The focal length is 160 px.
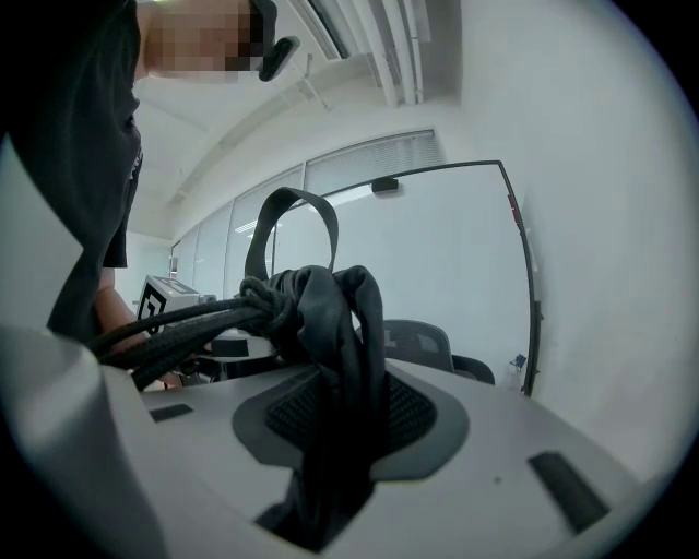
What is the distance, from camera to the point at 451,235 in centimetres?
55.3

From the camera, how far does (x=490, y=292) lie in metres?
0.480

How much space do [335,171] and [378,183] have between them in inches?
30.53

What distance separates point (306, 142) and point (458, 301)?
74.17 inches

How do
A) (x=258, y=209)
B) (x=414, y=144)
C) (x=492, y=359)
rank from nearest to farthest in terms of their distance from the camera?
(x=492, y=359)
(x=414, y=144)
(x=258, y=209)

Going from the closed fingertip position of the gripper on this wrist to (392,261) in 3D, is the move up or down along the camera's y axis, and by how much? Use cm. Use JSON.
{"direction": "up", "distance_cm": 11.7}

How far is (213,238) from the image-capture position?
74.41 inches

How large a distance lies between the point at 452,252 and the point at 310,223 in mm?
687

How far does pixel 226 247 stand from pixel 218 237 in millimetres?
316

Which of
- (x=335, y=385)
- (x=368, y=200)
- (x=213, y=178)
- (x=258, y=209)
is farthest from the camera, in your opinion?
(x=213, y=178)

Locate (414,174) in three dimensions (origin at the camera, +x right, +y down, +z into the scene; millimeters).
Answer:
(279, -455, 626)

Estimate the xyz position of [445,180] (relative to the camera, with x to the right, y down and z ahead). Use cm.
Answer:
(39.1, -40.3, 57.0)

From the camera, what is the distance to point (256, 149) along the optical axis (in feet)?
5.606

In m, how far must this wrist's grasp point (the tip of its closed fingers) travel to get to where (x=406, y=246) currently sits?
0.591

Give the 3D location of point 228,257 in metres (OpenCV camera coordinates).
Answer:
(-1.433, -0.241, 1.669)

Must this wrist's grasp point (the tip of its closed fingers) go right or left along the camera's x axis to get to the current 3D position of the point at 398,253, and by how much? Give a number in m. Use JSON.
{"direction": "right", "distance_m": 0.195}

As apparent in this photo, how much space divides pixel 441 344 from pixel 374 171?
47.95 inches

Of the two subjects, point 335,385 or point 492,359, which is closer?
point 335,385

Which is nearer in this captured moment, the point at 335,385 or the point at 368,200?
the point at 335,385

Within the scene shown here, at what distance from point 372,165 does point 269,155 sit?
1360 millimetres

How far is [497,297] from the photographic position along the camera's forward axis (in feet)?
1.535

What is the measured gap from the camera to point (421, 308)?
1.904 feet

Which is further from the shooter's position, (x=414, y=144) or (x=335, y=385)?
(x=414, y=144)

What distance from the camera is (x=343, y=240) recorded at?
742mm

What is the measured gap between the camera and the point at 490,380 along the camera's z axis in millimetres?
308

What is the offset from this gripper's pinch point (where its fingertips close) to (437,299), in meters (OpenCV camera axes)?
(0.324, 0.028, 0.453)

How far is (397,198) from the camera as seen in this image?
0.652 metres
